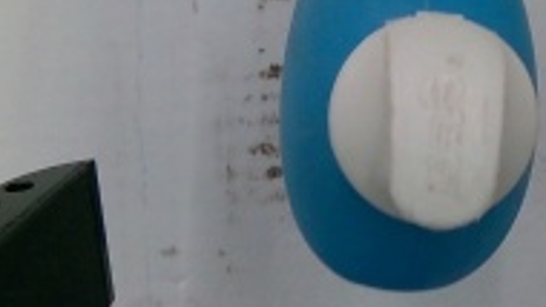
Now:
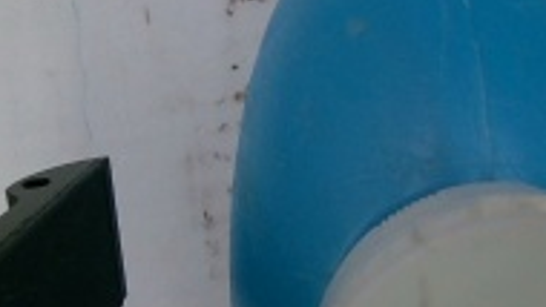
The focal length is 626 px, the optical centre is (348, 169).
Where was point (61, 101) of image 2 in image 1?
[120, 69]
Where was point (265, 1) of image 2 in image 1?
out of view
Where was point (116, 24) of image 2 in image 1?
[169, 10]
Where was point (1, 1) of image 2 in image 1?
out of view
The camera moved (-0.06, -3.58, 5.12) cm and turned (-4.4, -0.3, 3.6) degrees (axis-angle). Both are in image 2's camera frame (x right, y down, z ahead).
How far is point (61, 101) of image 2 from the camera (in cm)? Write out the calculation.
Same point in image 1: (120, 69)
Lens distortion: small
With the camera's turn undone = (120, 69) rotated by (4.4, 0.3, -3.6) degrees = (113, 34)
Shift in y = 34 - 101 = -67 px
Pixels from centre = 34 - 169 = -135 px
Depth = (focal length * move down - pixels from centre * move ahead) / shift = (626 * (-3.58) - (-135) * 5.12) / (-67) = (-2241.08 - (-691.2)) / (-67) = -1549.88 / (-67) = 23.1 cm
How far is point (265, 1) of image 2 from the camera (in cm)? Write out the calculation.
Same point in image 1: out of view, so can't triangulate
Depth by eye ~ 22.5 cm
